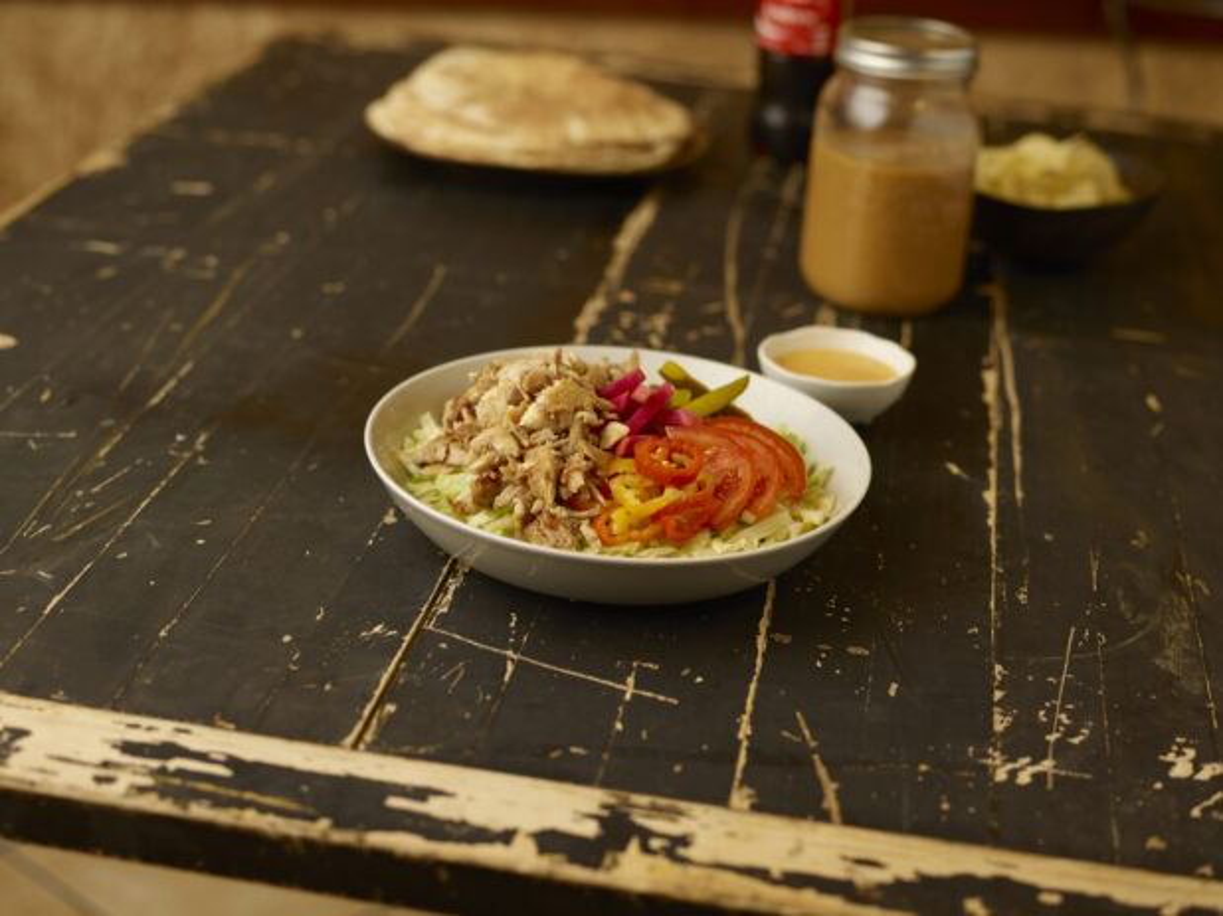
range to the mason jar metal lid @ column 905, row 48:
109.7 cm
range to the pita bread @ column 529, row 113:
129.3 cm
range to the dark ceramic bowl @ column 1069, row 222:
119.6 cm
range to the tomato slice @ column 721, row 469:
89.2 cm
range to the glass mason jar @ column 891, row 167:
111.9 cm
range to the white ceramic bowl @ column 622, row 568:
84.8 cm
